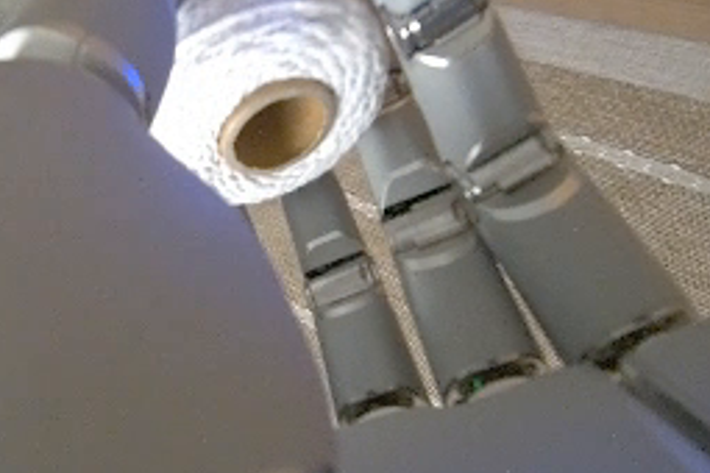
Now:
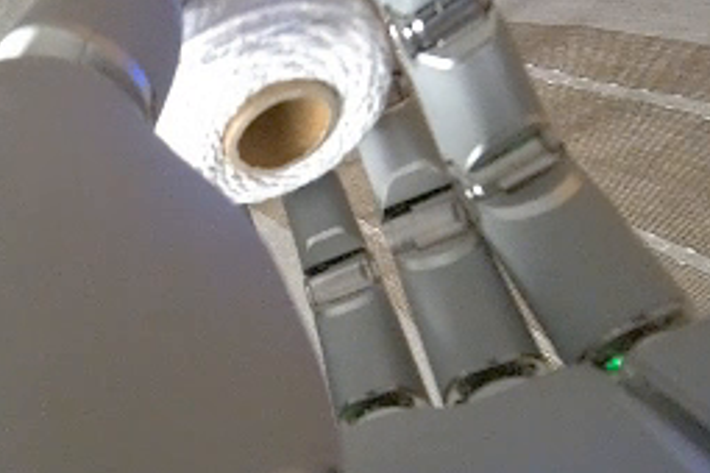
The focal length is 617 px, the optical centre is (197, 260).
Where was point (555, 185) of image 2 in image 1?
on the gripper
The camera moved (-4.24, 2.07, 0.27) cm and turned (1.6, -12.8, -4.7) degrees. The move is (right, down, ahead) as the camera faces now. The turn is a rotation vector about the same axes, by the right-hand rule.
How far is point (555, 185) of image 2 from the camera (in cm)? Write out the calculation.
In image 1: it moves with the camera, so can't triangulate
Depth ~ 10.3 cm
